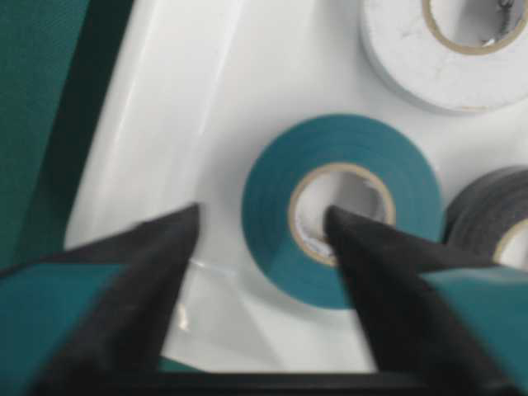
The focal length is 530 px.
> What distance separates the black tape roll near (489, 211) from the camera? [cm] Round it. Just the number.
18
